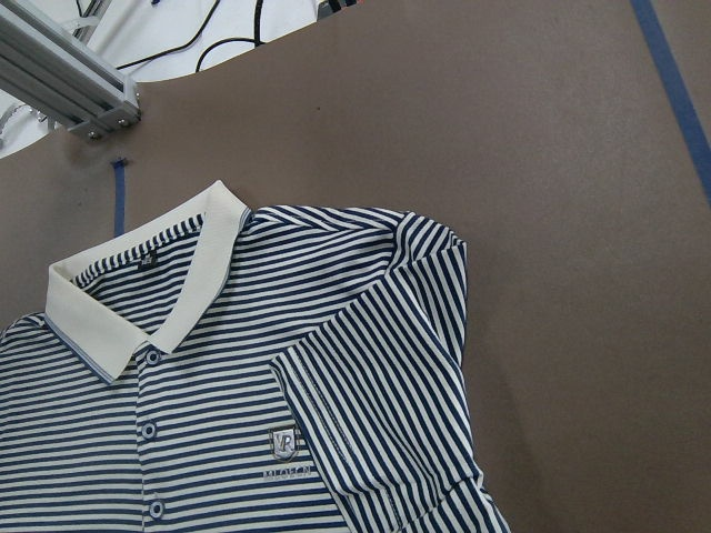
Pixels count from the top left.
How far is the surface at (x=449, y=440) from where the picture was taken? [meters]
Its depth is about 0.265 m.
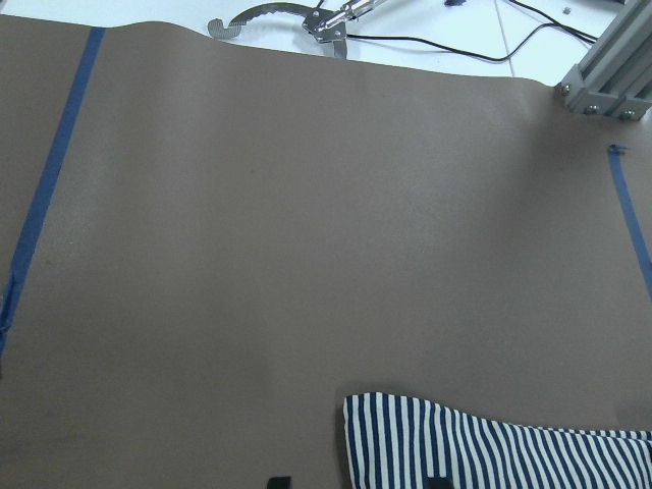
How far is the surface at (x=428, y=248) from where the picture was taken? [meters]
Its depth is about 0.311 m.
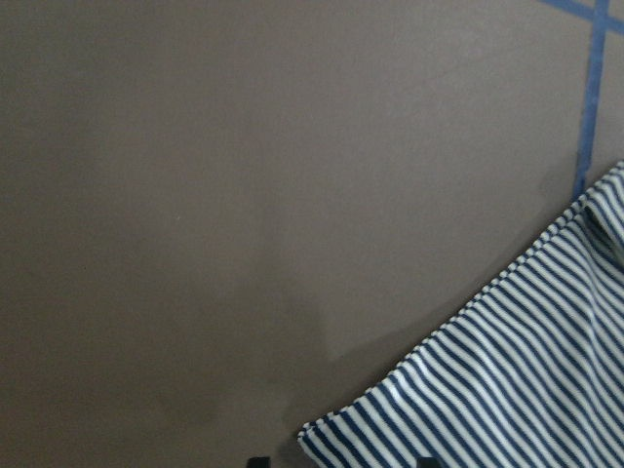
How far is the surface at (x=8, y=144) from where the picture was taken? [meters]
Its depth is about 0.195 m.
